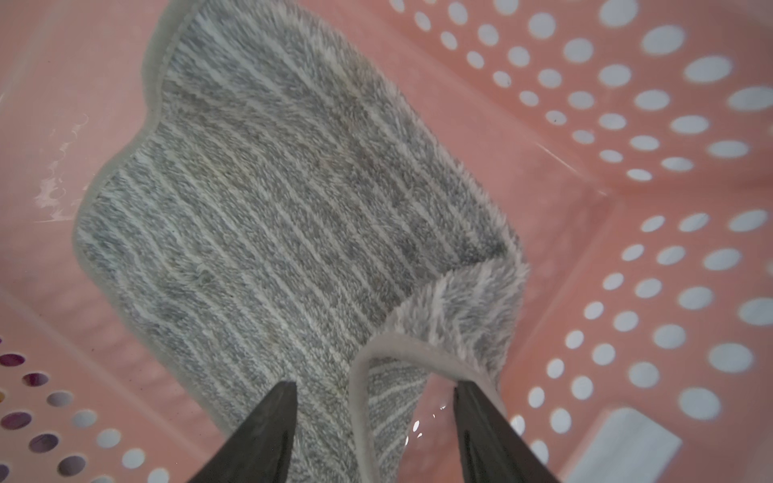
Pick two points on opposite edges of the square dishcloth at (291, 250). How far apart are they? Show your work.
Physical size ~ 17.1 cm
Opposite edges: (163, 364), (428, 129)
Size in pixels = sqrt((428 - 163)**2 + (364 - 129)**2) = 354 px
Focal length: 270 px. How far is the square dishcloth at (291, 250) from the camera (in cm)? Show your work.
Distance = focal length * physical size / size in pixels = 270 * 17.1 / 354 = 13.0 cm
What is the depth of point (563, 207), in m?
0.141
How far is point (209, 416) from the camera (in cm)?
14.2
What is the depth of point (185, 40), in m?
0.107
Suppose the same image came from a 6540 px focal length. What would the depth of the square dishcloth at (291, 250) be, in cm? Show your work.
Distance = focal length * physical size / size in pixels = 6540 * 17.1 / 354 = 315.9 cm
